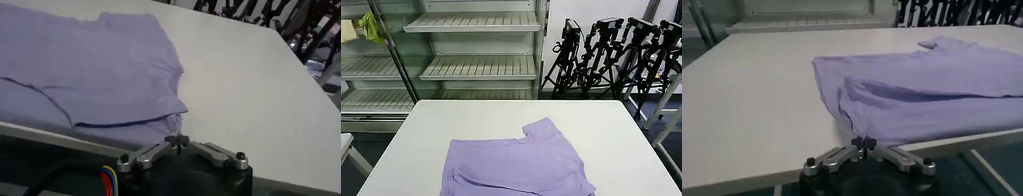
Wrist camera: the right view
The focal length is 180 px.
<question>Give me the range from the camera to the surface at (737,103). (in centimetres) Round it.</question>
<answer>30 centimetres</answer>
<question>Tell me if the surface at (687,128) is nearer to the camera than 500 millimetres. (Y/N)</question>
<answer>Y</answer>
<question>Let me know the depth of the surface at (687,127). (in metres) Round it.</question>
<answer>0.25 metres</answer>
